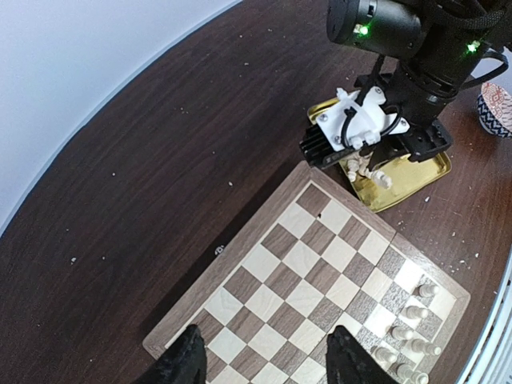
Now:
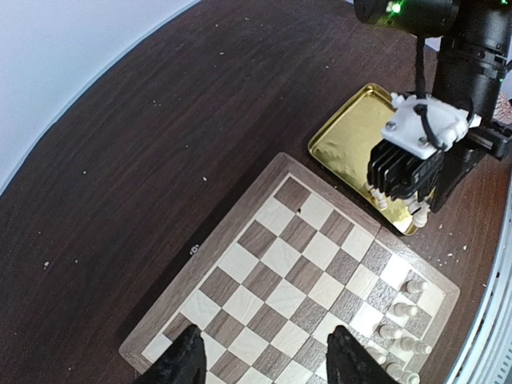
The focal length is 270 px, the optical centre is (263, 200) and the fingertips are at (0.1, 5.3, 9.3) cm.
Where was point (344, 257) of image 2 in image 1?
[361, 260]
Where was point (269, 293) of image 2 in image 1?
[289, 292]
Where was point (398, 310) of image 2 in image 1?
[410, 313]
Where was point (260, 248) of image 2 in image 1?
[282, 250]
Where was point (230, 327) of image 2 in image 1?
[250, 323]
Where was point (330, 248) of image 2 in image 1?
[348, 251]
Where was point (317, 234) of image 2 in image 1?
[335, 238]
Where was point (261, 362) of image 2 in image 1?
[278, 358]
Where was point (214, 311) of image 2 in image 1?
[236, 308]
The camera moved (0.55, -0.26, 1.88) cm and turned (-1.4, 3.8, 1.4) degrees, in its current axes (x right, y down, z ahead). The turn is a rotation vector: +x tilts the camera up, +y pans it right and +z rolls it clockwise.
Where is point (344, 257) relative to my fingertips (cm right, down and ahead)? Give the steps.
In image 1: (361, 260)
Lens distortion: small
With the camera's turn undone = (361, 260) rotated by (1.4, -3.8, -1.4) degrees = (342, 250)
Disparity in y = 250 - 257 = -7 px, too small to triangulate
Depth by eye ≈ 27.0 cm
Right of the camera ≈ 8.5 cm
Down from the camera ≈ 6.0 cm
From the fingertips = (right, down, depth) - fingertips = (8.5, 6.0, 27.0) - (0.1, 5.3, 9.3) = (8.4, 0.7, 17.7) cm
Is that point where the fingertips would close? no
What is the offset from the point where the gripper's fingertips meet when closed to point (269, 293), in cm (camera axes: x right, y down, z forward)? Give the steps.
In image 1: (289, 292)
Lens distortion: small
With the camera's turn undone = (289, 292) rotated by (1.4, -3.8, -1.4) degrees = (273, 284)
Disparity in y = 284 - 293 = -9 px, too small to triangulate
Depth by eye ≈ 25.5 cm
Right of the camera ≈ 0.6 cm
Down from the camera ≈ 9.2 cm
From the fingertips = (right, down, depth) - fingertips = (0.6, 9.2, 25.5) - (0.1, 5.3, 9.3) = (0.5, 3.9, 16.2) cm
Is that point where the fingertips would close? no
